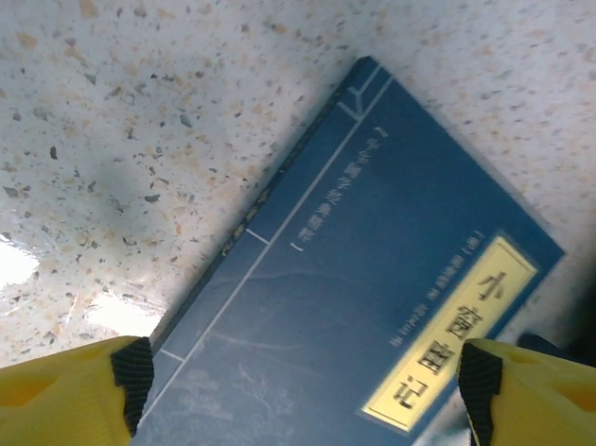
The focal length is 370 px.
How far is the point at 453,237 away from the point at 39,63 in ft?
0.468

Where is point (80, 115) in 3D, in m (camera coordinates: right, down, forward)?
(-0.060, -0.030, 0.101)

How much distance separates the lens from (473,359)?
8.6 centimetres

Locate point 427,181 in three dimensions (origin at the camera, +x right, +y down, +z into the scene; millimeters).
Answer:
(46, -15, 130)

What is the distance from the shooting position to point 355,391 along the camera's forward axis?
0.488 ft

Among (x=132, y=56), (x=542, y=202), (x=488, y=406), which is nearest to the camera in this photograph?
(x=488, y=406)

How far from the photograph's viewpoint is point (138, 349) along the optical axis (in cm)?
8.8

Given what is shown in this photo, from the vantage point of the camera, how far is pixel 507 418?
0.072 meters

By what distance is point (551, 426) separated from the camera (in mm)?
60

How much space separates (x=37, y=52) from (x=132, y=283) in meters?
0.070

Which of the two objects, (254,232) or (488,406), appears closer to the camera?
(488,406)

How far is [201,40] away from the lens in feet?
0.342

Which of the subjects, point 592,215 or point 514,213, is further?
point 592,215

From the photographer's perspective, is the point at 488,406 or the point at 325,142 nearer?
the point at 488,406

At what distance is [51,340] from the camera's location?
11.7 centimetres

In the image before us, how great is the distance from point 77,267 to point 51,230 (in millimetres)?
14

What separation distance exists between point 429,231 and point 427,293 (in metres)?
0.026

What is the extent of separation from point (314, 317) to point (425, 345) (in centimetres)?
5.3

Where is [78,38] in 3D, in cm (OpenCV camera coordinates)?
(-5.8, -4.9, 9.5)

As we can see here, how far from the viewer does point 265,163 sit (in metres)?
0.121

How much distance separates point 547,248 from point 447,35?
0.099m

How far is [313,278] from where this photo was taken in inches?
5.03

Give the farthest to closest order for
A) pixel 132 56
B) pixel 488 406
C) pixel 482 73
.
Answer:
pixel 482 73 > pixel 132 56 > pixel 488 406
